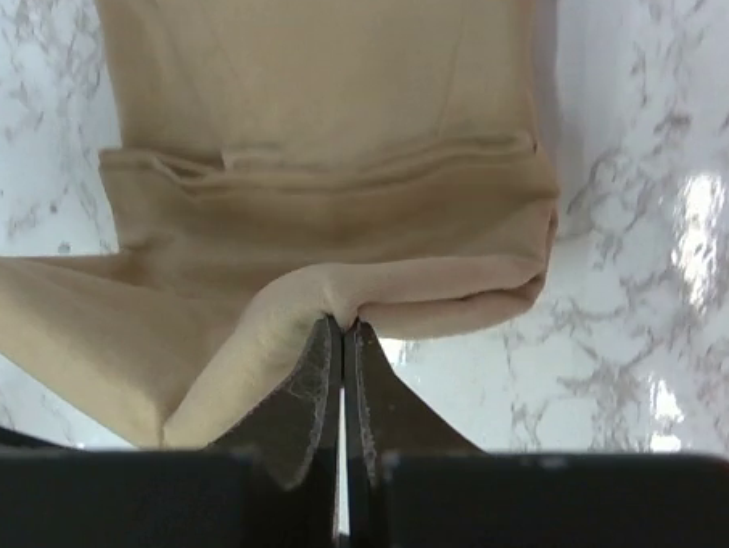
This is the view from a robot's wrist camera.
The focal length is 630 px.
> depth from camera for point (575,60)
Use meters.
The depth is 0.255 meters.
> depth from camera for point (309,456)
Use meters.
The depth is 0.075 meters.
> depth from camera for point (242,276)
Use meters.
The depth is 0.305 meters.
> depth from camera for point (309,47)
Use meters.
The depth is 0.285 meters.
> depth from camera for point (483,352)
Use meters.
The depth is 0.299 meters.
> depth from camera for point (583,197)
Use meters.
The depth is 0.266 meters.
